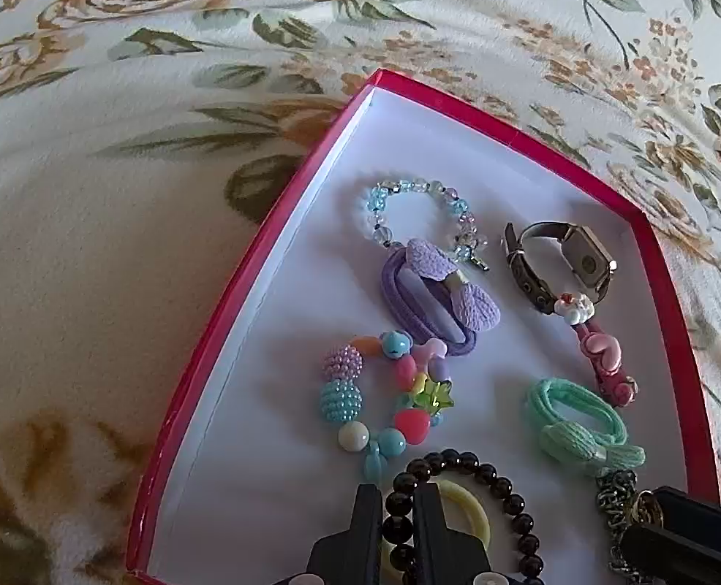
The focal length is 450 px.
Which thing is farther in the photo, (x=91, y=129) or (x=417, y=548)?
(x=91, y=129)

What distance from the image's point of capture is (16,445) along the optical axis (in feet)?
0.345

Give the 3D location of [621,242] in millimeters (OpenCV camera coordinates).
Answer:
(182, -43, 281)

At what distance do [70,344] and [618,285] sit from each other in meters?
0.283

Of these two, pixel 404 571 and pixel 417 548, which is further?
pixel 404 571

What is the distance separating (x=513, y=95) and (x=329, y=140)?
274mm

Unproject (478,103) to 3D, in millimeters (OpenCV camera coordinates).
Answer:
(96, -167, 357)

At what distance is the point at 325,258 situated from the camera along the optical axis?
0.185 metres

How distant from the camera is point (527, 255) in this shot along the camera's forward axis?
0.233 metres

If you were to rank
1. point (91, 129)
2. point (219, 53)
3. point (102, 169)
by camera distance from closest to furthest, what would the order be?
1. point (102, 169)
2. point (91, 129)
3. point (219, 53)

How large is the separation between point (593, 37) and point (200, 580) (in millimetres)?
624

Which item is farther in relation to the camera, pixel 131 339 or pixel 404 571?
pixel 131 339

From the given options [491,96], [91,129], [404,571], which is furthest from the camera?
[491,96]

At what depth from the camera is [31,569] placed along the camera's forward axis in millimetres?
87

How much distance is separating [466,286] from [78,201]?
17.4 cm

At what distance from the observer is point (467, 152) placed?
11.09 inches

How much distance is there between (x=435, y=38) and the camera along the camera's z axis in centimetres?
41.7

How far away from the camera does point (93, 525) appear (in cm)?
9.9

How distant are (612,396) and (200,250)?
18.7 cm

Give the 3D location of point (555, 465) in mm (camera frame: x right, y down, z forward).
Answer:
(76, 65, 155)

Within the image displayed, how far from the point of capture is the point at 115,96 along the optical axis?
0.778 ft

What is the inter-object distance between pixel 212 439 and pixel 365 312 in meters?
0.076

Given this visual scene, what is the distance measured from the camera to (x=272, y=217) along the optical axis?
0.149 meters
